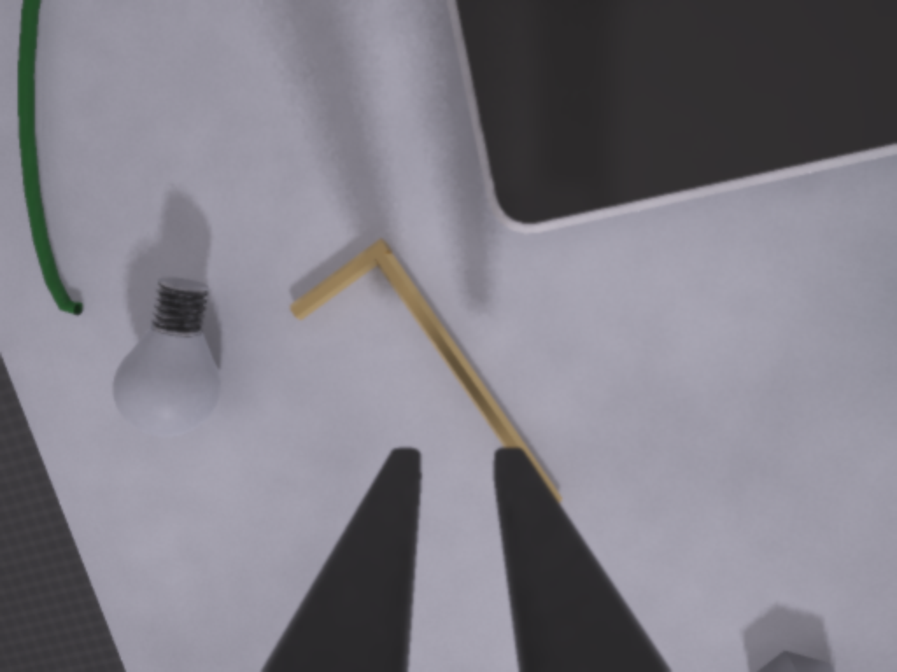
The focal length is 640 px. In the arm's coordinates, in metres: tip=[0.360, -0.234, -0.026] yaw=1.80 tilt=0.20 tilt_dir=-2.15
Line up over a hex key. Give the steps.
Hex key: at (430, 328)
Spot straight below the gripper: (471, 425)
Error right in the picture ≈ -0.010 m
Error up in the picture ≈ 0.026 m
Picture right, in the arm's axes = (cos(yaw), sin(yaw)) = (cos(1.80), sin(1.80)) = (-0.227, 0.974)
Picture up, in the arm's axes = (-sin(yaw), cos(yaw)) = (-0.974, -0.227)
Move = error right × picture right + error up × picture up = -0.010 × (-0.227, 0.974) + 0.026 × (-0.974, -0.227) = (-0.023, -0.016) m
New position = tip + move = (0.360, -0.234) + (-0.023, -0.016) = (0.337, -0.250) m
Distance to move = √((-0.023)² + (-0.016)²) = 0.028 m
Lined up before moving (within 0.02 m)? 0.028 ≥ 0.02, so no
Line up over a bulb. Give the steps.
Bulb: at (170, 366)
Spot straight below the gripper: (471, 425)
Error right in the picture ≈ -0.069 m
Error up in the picture ≈ 0.018 m
Picture right, in the arm's axes = (cos(yaw), sin(yaw)) = (cos(1.80), sin(1.80)) = (-0.227, 0.974)
Picture up, in the arm's axes = (-sin(yaw), cos(yaw)) = (-0.974, -0.227)
Move = error right × picture right + error up × picture up = -0.069 × (-0.227, 0.974) + 0.018 × (-0.974, -0.227) = (-0.002, -0.071) m
New position = tip + move = (0.360, -0.234) + (-0.002, -0.071) = (0.358, -0.305) m
Distance to move = √((-0.002)² + (-0.071)²) = 0.071 m
Lined up before moving (within 0.02 m)? 0.071 ≥ 0.02, so no
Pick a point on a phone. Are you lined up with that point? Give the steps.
Phone: at (668, 98)
Spot straight below the gripper: (471, 425)
Error right in the picture ≈ 0.042 m
Error up in the picture ≈ 0.076 m
Picture right, in the arm's axes = (cos(yaw), sin(yaw)) = (cos(1.80), sin(1.80)) = (-0.227, 0.974)
Picture up, in the arm's axes = (-sin(yaw), cos(yaw)) = (-0.974, -0.227)
Move = error right × picture right + error up × picture up = 0.042 × (-0.227, 0.974) + 0.076 × (-0.974, -0.227) = (-0.084, 0.024) m
New position = tip + move = (0.360, -0.234) + (-0.084, 0.024) = (0.276, -0.210) m
Distance to move = √((-0.084)² + 0.024²) = 0.087 m
Lined up (within 0.02 m)? 0.087 ≥ 0.02, so no
